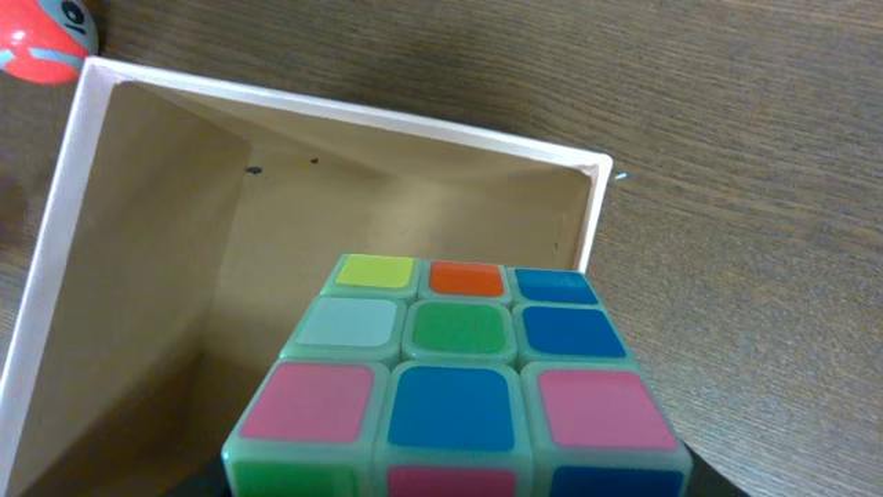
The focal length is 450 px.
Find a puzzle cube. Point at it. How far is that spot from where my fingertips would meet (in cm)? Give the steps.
Where the fingertips would meet: pixel (436, 411), depth ~ 9.5 cm
Puzzle cube: pixel (295, 454), depth ~ 5.7 cm
Forward = object depth - fingertip depth = 5.7 - 9.5 = -3.8 cm
Right of the fingertips ~ -1.8 cm
Down from the fingertips ~ -0.8 cm
Straight-line distance = sqrt(forward**2 + right**2 + down**2) = sqrt((-3.8)**2 + (-1.8)**2 + (-0.8)**2) = 4.3 cm
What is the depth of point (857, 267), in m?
0.205
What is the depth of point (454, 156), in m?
0.166
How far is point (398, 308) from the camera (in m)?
0.085
